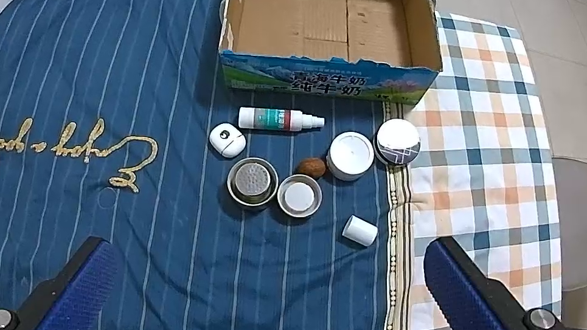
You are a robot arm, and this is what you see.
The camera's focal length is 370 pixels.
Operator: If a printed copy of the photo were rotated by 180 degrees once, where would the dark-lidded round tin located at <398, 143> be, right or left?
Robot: Left
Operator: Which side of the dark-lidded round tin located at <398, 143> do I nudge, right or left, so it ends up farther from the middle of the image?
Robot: Left
